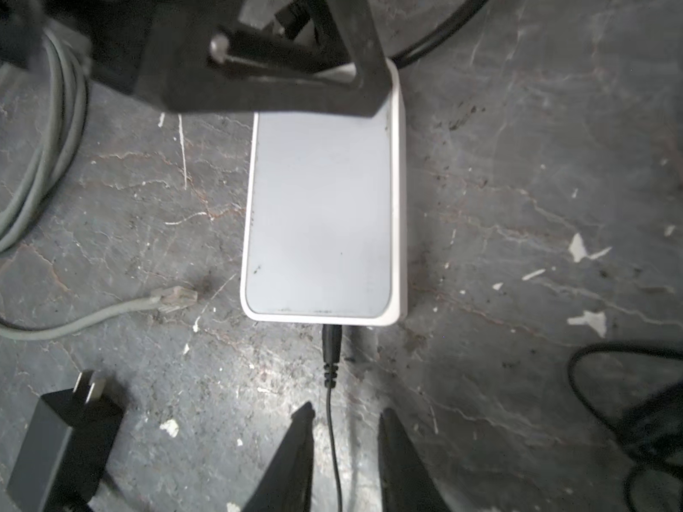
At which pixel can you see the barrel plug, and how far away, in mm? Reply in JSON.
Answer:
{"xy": [331, 341], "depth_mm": 117}

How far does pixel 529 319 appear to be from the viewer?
0.344 ft

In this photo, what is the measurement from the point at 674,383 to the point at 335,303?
11.2 centimetres

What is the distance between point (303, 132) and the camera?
12.7cm

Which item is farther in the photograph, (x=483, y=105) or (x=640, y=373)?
(x=483, y=105)

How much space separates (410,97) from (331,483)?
166mm

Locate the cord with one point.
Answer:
[331,425]

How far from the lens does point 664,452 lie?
0.262 ft

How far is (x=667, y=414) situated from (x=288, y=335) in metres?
0.138

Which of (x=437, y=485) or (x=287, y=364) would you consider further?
(x=287, y=364)

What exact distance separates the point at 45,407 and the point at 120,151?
157 mm

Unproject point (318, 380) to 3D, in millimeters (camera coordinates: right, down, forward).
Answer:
(-10, 53, 130)

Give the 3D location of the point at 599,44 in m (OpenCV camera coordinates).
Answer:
(0.102, -0.078, 0.111)

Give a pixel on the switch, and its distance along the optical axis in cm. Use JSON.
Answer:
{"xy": [321, 213], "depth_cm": 11.7}

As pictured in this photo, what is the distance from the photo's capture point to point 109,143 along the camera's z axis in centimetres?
21.7

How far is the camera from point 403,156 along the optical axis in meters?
0.120

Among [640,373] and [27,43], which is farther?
[640,373]

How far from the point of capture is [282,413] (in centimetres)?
13.4

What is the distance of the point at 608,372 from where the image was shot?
9.4 cm

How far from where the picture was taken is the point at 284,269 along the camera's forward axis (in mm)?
118
